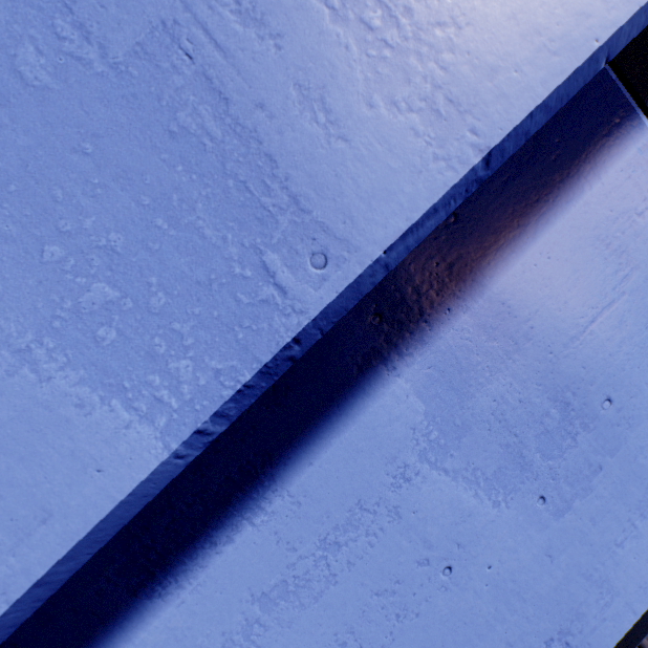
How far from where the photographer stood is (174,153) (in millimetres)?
693

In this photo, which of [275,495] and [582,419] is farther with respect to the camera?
[582,419]

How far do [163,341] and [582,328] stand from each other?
157 cm

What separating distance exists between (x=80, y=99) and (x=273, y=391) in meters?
0.94

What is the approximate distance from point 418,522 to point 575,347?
96 cm

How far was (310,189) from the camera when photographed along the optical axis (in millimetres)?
733

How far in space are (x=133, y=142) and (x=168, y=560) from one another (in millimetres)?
1339

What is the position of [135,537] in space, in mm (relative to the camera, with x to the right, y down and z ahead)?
(-670, 760, 1179)

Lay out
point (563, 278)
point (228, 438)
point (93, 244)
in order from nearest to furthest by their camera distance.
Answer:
point (93, 244), point (228, 438), point (563, 278)

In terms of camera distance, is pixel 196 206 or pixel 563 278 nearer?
pixel 196 206

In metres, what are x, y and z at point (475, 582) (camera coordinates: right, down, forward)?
(0.62, 1.05, 1.36)

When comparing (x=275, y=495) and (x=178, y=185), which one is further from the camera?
(x=275, y=495)

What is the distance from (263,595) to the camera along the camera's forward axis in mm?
1247

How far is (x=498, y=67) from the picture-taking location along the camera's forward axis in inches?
30.9

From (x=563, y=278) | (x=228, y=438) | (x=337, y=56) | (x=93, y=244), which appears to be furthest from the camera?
(x=563, y=278)

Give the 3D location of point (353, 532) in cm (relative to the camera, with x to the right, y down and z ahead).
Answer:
(11, 80, 129)

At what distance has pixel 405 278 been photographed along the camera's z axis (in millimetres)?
1287

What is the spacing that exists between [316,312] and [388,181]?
0.34 meters

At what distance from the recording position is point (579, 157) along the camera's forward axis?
137 centimetres

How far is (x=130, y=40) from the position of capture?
2.22 ft

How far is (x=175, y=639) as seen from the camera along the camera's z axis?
3.96 feet

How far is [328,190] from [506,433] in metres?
1.21

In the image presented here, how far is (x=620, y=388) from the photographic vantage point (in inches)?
56.3
